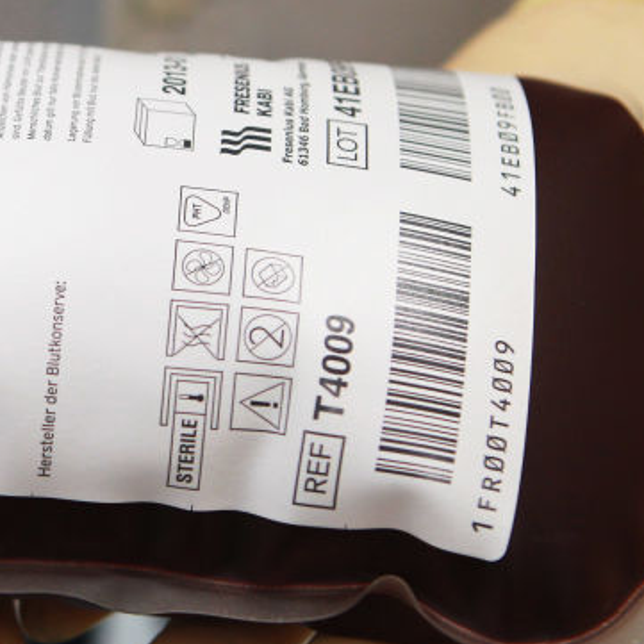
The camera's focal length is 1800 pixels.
Operator: The barcode @ (429,350) length?
a: 5.0 cm
b: 3.4 cm
c: 11.1 cm
d: 7.5 cm
Robot: b
